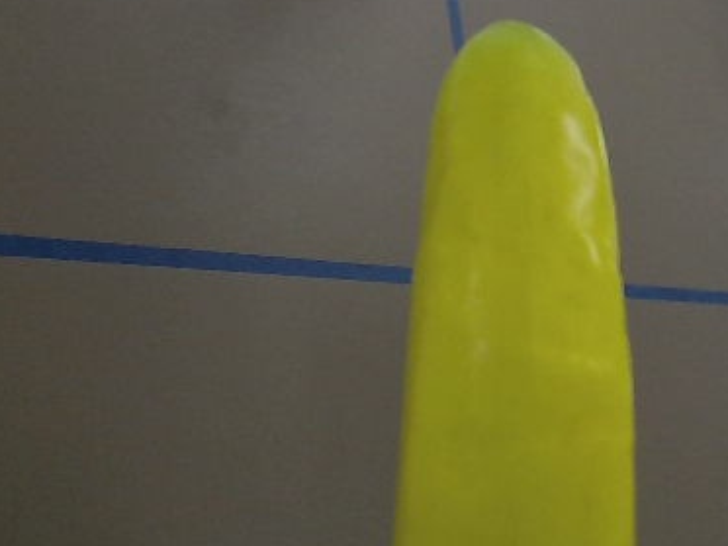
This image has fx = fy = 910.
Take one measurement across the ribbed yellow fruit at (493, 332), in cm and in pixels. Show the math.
Physical size ~ 3.3 cm
Edge pixels: (411, 332), (625, 332)
Size in the image = 625 - 411 = 214 px
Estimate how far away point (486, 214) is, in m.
0.142
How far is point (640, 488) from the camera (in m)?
0.575
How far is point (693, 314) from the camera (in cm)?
66.4
